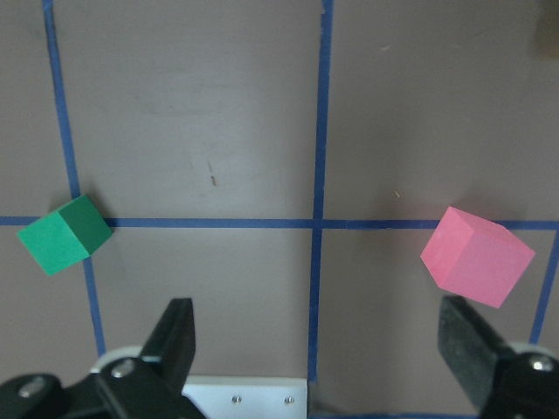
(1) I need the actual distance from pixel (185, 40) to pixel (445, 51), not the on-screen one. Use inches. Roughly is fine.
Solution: Estimated: 9 in.
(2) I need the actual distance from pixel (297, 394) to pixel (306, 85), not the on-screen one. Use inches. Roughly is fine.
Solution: Estimated: 13 in.
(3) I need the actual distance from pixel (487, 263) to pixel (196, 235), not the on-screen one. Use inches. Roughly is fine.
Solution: Estimated: 11 in.
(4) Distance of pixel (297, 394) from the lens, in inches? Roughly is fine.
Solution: Pixel (297, 394) sits about 18 in away.
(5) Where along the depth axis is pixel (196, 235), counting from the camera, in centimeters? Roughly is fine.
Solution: It's roughly 41 cm from the lens.
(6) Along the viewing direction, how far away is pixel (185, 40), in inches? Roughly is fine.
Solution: Around 14 in.
